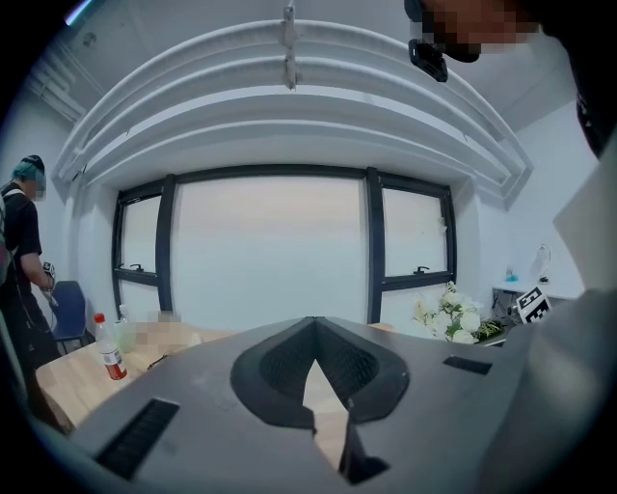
Q1. Distance from camera to pixel (x=280, y=271): does it exceed 42 centimetres?
(A) Yes
(B) No
A1. (A) Yes

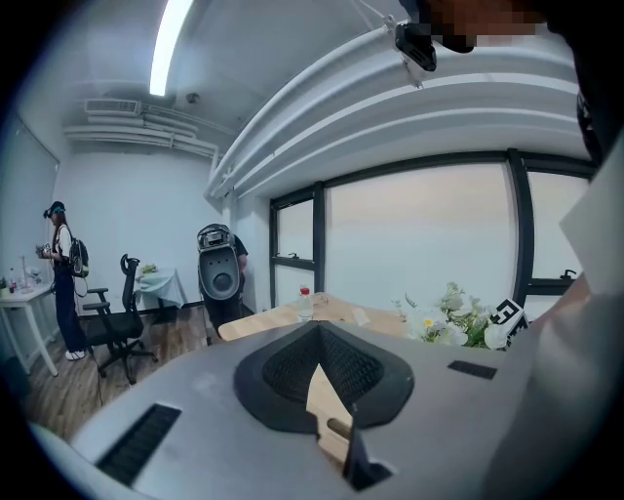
Q2. Distance from camera to pixel (x=385, y=120): does it exceed 140 centimetres?
(A) No
(B) Yes
A2. (A) No

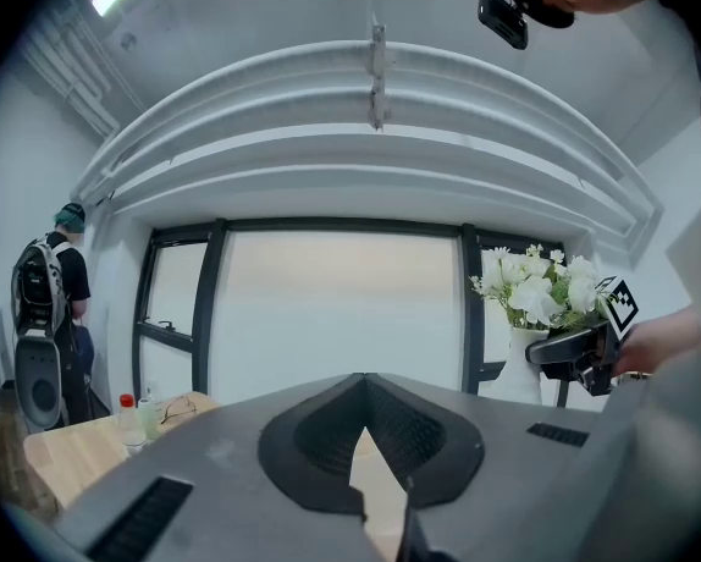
Q3. Distance from camera to pixel (x=478, y=214): does it exceed 50 centimetres?
(A) Yes
(B) No
A3. (A) Yes

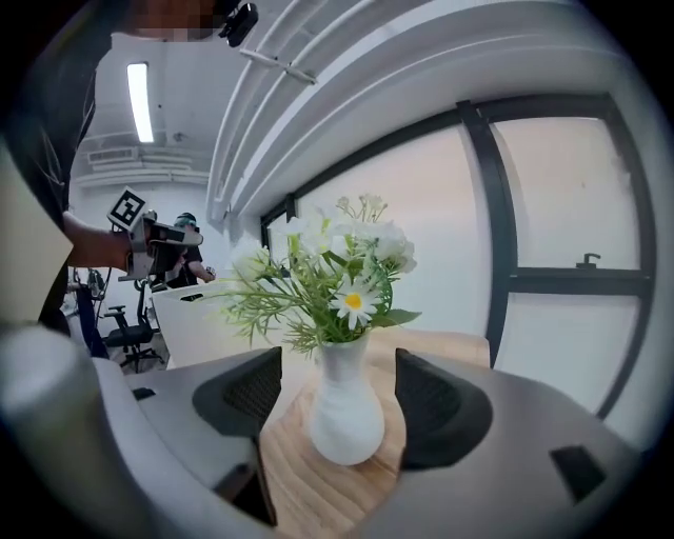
Q4. Distance from camera to pixel (x=315, y=155): does it exceed 200 centimetres?
(A) Yes
(B) No
A4. (B) No

